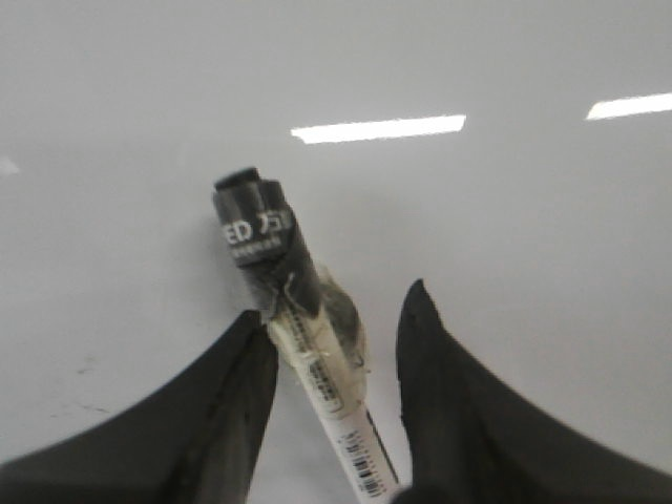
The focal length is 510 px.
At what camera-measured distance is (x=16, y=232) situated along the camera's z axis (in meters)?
0.158

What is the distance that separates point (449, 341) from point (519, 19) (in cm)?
12.0

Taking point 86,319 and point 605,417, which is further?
point 605,417

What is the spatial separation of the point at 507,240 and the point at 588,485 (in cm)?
12.7

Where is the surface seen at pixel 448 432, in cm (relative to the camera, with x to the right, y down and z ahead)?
(1.9, 3.5, 8.9)

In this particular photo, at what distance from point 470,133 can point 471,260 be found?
0.044 m

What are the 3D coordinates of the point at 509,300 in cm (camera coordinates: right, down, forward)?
(6.1, 2.6, 18.4)

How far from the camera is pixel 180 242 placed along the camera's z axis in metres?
0.165

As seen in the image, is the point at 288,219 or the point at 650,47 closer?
the point at 288,219

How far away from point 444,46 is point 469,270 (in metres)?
0.076

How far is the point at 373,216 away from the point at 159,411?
0.109 metres

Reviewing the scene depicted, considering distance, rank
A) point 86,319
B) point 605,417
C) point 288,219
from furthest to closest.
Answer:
point 605,417 > point 86,319 > point 288,219

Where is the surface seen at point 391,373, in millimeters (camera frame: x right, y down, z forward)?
(19, 51, 181)

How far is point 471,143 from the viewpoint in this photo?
17.4cm

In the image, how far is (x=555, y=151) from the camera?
0.179m

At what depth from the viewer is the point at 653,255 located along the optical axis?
18.9 cm

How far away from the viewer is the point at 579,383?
192 millimetres

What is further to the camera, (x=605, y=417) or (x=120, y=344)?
(x=605, y=417)

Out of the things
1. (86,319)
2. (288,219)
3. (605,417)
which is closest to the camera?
(288,219)

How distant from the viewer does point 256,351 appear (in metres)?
0.105

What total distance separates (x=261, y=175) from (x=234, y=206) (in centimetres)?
3.2

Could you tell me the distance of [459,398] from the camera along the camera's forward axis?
0.085 m

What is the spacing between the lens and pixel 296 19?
16.1 cm
